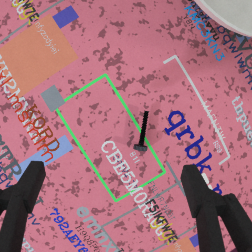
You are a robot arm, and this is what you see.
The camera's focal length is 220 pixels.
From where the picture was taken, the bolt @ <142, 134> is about 18.8 centimeters away.
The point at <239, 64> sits 19.8 centimeters from the camera.
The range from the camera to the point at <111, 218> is 20.1 centimeters.
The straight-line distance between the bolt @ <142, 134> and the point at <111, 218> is 8.6 centimeters.
